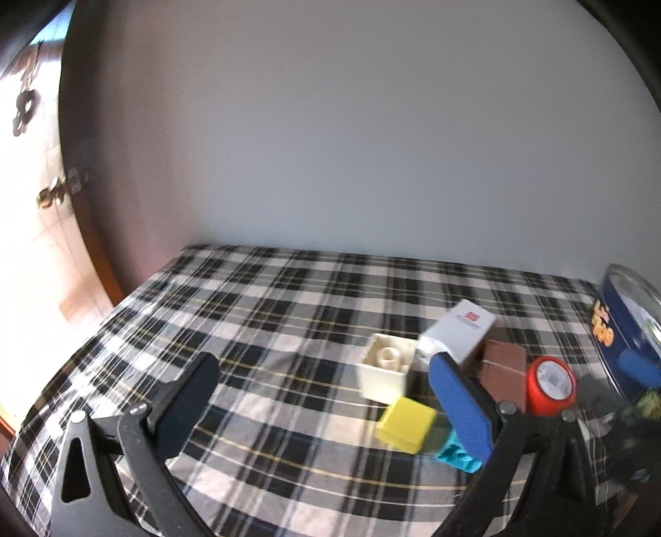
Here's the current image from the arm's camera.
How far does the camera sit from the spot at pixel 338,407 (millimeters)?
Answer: Maybe 169 mm.
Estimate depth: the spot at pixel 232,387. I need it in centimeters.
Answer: 18.4 cm or so.
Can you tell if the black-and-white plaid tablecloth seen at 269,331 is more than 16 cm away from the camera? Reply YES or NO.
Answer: YES.
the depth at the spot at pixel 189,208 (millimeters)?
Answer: Approximately 406 mm.
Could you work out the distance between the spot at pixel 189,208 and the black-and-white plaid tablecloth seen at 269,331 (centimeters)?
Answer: It comes to 31.4 cm.
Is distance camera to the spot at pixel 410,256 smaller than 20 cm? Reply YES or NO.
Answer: NO.
